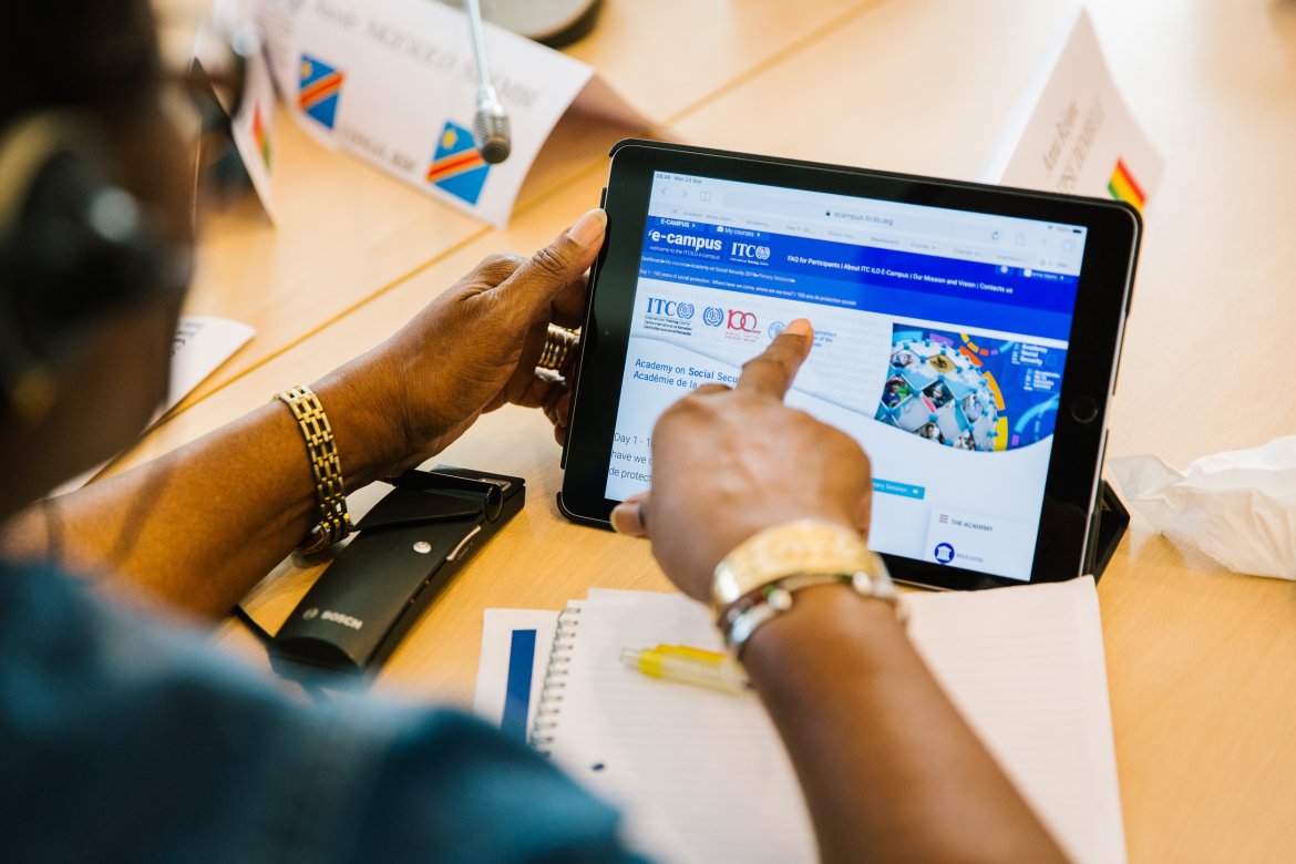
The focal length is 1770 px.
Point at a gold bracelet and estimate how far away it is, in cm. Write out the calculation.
Pixel: (320, 469)
Endpoints: (305, 387), (333, 543)
Size in the image = √((333 − 305)² + (543 − 387)²) = 158 px
Physical size ≈ 7.1 cm
Distance = focal length × physical size ÷ size in the image = 1770 × 7.1 ÷ 158 = 79.5 cm
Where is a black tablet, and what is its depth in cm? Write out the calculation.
Pixel: (891, 346)
Endpoints: (595, 268), (1104, 408)
Size in the image = √((1104 − 595)² + (408 − 268)²) = 528 px
Physical size ≈ 22.9 cm
Distance = focal length × physical size ÷ size in the image = 1770 × 22.9 ÷ 528 = 76.8 cm
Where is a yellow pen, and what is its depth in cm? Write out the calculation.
Pixel: (688, 667)
Endpoints: (621, 652), (749, 681)
Size in the image = √((749 − 621)² + (681 − 652)²) = 131 px
Physical size ≈ 5.3 cm
Distance = focal length × physical size ÷ size in the image = 1770 × 5.3 ÷ 131 = 71.6 cm
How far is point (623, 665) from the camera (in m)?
0.72
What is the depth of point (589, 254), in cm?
79.1
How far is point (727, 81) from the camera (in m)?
1.11
